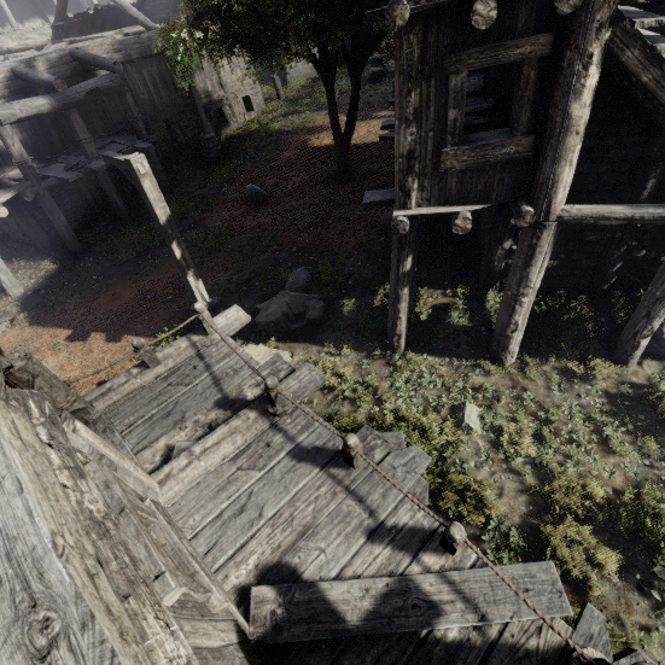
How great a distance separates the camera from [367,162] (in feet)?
54.0

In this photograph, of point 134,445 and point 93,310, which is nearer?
point 134,445

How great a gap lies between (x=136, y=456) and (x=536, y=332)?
8065 mm

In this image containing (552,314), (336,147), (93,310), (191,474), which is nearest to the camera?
(191,474)

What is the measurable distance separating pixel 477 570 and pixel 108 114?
20.2 m

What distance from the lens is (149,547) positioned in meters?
2.96

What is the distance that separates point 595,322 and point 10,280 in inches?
695

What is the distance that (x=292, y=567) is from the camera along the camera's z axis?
4.55 m

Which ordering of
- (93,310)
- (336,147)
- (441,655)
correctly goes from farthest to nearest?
(336,147) → (93,310) → (441,655)

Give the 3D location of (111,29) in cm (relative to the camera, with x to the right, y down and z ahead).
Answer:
(-1356, -1865, 2334)

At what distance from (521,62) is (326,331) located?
661 cm

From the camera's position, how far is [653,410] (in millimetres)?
7139

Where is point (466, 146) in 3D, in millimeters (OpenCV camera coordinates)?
(2040, -2836, 5730)

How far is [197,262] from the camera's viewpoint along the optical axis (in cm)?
1332

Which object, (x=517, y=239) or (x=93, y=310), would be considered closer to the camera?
(x=517, y=239)

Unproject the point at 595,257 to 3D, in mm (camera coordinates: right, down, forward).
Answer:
(6061, -1736, 8706)

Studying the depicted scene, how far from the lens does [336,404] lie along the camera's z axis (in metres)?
8.35

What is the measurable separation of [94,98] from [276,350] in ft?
40.9

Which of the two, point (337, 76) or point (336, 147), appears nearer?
point (336, 147)

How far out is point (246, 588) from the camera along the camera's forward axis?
450 centimetres

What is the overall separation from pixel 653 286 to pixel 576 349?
79.9 inches

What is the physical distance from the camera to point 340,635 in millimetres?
4050

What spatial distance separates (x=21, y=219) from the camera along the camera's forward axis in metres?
14.8
